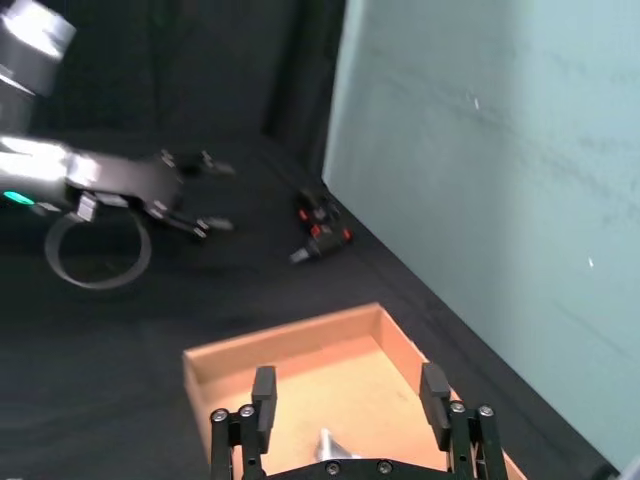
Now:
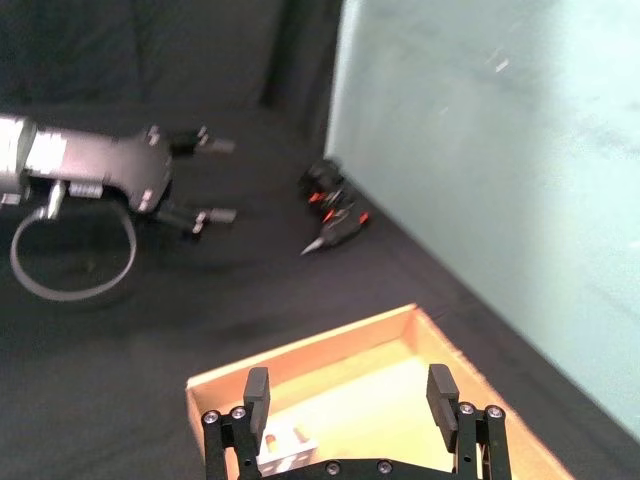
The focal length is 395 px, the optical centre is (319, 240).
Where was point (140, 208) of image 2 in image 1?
[156, 215]
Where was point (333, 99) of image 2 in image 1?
[330, 130]
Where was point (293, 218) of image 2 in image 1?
[284, 233]
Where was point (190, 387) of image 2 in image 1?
[187, 357]
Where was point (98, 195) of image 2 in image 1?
[124, 204]
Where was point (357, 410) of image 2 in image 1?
[327, 388]
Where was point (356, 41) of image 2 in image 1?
[352, 79]
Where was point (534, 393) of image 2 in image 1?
[485, 384]
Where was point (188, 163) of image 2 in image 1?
[196, 182]
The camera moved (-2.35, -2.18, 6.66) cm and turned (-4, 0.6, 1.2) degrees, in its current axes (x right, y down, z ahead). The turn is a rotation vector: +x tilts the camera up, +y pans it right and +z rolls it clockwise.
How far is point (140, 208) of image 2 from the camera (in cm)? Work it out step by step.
In image 1: (156, 215)
Lens distortion: small
With the camera's turn undone = (156, 215) rotated by (4, -0.6, -1.2) degrees = (149, 190)
Disparity in y = 190 - 208 = -18 px
Pixels from centre = 190 - 240 = -50 px
Depth = (focal length · move down - pixels from centre · move ahead) / disparity = (395 · (-2.18) - (-50) · 6.66) / (-18) = (-861.1 - (-333)) / (-18) = -528.1 / (-18) = 29.3 cm
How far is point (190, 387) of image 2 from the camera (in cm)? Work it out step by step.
In image 1: (187, 357)
Lens distortion: small
With the camera's turn undone = (187, 357) rotated by (4, -0.6, -1.2) degrees = (187, 331)
Disparity in y = 331 - 387 = -56 px
Pixels from centre = 331 - 240 = 91 px
Depth = (focal length · move down - pixels from centre · move ahead) / disparity = (395 · (-2.18) - 91 · 6.66) / (-56) = (-861.1 - 606.06) / (-56) = -1467.16 / (-56) = 26.2 cm
